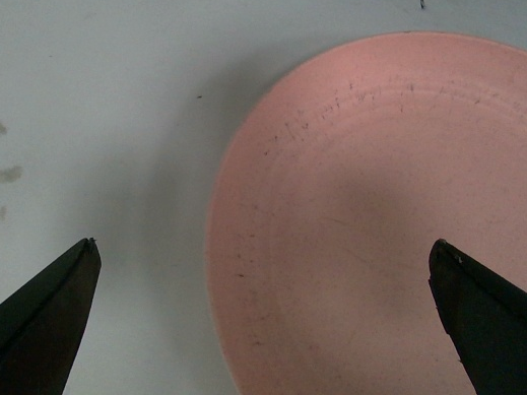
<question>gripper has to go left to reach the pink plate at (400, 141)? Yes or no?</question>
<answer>No</answer>
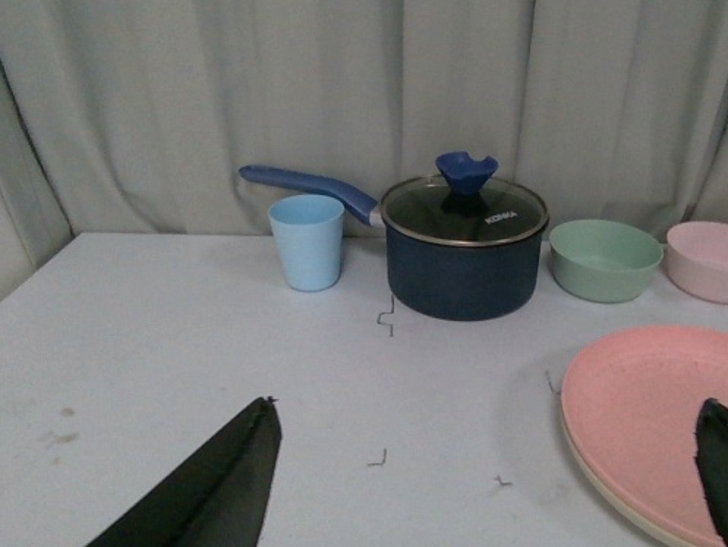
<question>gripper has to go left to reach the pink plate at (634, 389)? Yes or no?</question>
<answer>No</answer>
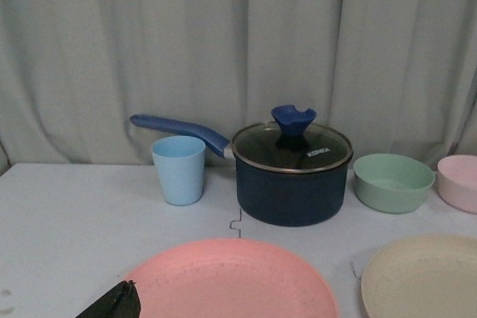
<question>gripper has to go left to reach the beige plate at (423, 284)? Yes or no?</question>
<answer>No</answer>
